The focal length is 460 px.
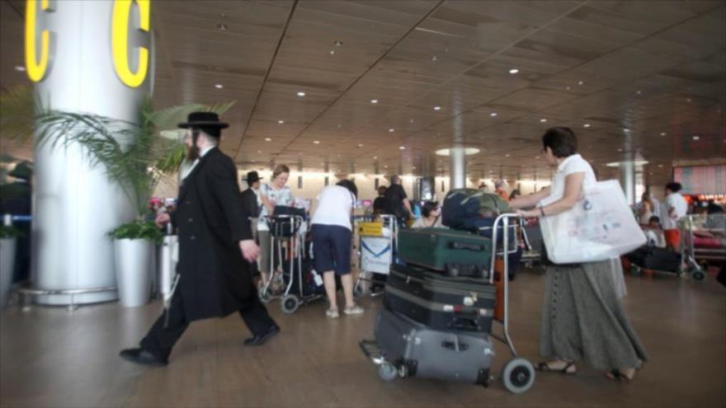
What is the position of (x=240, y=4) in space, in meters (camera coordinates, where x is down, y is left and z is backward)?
(-3.29, 2.02, -7.60)

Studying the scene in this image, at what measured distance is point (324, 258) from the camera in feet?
14.9

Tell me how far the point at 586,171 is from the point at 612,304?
83 cm

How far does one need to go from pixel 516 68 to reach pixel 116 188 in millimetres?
9127

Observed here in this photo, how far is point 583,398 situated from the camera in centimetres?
262

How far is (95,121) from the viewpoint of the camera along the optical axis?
15.6 feet

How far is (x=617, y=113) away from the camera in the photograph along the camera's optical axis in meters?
15.3

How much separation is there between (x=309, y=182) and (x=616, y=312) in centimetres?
3608

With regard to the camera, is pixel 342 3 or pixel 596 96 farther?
pixel 596 96

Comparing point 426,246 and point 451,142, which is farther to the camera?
point 451,142

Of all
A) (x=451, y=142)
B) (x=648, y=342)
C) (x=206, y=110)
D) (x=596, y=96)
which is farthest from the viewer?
(x=451, y=142)

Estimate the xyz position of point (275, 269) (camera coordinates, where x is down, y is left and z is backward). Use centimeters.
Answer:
(83, 111, -588)

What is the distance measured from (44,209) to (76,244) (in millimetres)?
481

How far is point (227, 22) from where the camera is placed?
8.31 meters

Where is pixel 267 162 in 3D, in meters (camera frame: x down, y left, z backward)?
(-2.74, 6.33, -30.67)

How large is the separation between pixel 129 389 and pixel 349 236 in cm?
242

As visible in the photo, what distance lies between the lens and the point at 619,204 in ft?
8.94

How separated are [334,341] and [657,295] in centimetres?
482

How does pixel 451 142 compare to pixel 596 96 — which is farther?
pixel 451 142

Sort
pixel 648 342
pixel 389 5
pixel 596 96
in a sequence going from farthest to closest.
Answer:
pixel 596 96, pixel 389 5, pixel 648 342

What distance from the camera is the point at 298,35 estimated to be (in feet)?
29.2

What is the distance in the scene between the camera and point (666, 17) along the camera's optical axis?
26.3 feet

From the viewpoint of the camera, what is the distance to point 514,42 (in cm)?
923
